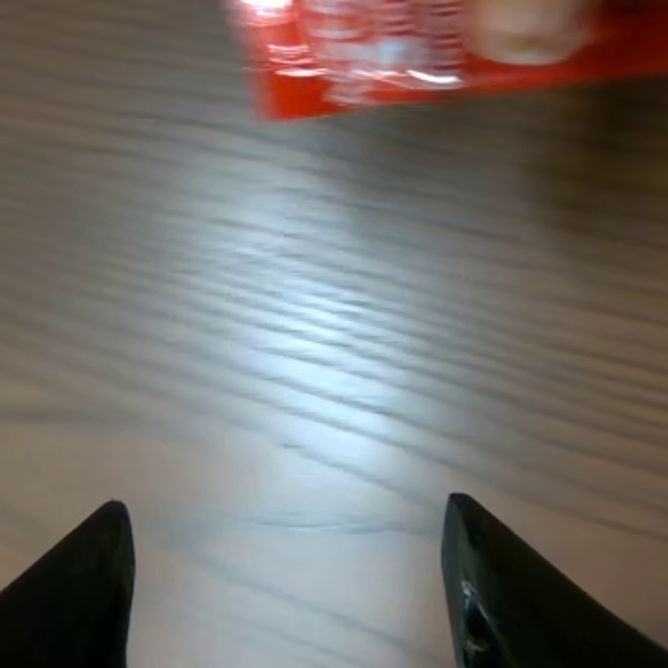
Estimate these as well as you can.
The separation between the fingertips and the blurred red packet @ (433,45) measures 0.089 meters.
